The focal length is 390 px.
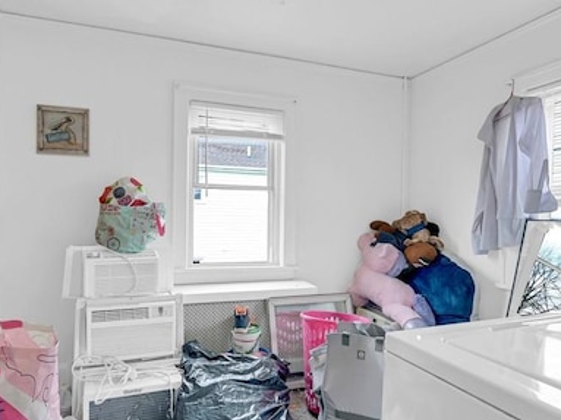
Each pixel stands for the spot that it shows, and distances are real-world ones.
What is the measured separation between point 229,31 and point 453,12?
4.59 ft

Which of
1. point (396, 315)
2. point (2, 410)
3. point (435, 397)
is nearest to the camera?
point (435, 397)

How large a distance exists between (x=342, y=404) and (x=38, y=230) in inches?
84.0

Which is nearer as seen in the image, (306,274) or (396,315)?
(396,315)

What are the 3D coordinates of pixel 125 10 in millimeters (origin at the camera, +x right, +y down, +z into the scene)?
(-957, -1217, 2339)

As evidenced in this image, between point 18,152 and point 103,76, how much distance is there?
75cm

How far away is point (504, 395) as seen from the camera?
551mm

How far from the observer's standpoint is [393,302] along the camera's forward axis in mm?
2835

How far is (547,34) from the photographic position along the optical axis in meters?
2.46

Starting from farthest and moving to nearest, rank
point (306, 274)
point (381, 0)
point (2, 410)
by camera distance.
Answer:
point (306, 274), point (381, 0), point (2, 410)

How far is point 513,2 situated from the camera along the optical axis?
7.52 ft

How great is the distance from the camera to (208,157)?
298 centimetres

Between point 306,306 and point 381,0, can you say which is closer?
point 381,0

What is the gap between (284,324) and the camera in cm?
290

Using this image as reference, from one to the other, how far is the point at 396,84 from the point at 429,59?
0.44 m

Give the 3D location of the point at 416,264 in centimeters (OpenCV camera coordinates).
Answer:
(102, 41, 298)

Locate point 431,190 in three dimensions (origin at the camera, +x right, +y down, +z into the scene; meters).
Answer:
(1.24, -0.15, 3.31)

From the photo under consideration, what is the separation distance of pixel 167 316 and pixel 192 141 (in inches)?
52.0

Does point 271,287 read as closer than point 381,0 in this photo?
No

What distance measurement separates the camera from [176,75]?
9.21ft

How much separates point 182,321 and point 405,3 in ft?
7.62

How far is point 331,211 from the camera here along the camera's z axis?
3.33 metres

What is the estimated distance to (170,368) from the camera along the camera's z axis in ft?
7.20
